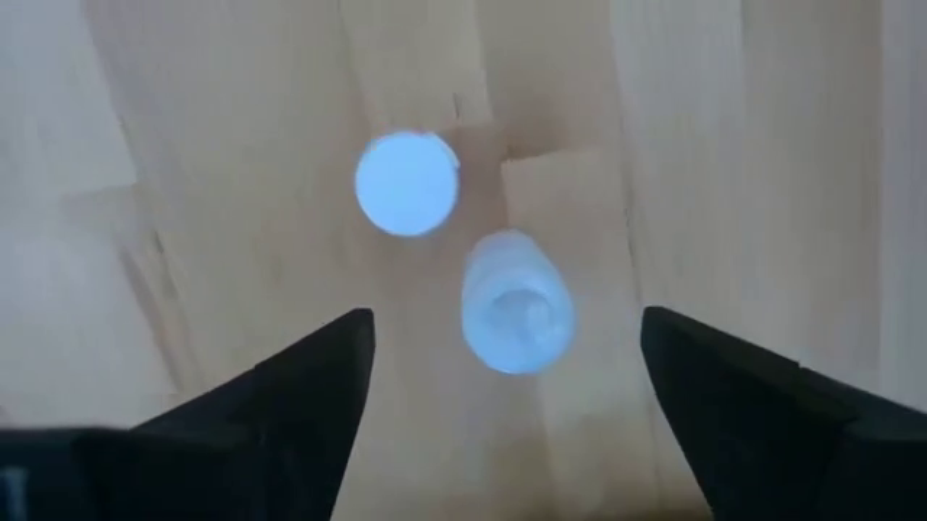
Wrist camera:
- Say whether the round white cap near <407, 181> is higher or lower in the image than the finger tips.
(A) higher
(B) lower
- (A)
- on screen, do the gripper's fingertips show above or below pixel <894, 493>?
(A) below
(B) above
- (B)
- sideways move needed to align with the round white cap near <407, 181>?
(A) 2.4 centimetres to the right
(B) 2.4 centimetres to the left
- (B)
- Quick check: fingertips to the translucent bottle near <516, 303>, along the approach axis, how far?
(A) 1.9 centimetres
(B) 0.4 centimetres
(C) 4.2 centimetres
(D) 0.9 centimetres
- (A)
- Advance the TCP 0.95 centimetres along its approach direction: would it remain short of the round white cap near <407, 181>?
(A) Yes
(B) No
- (A)
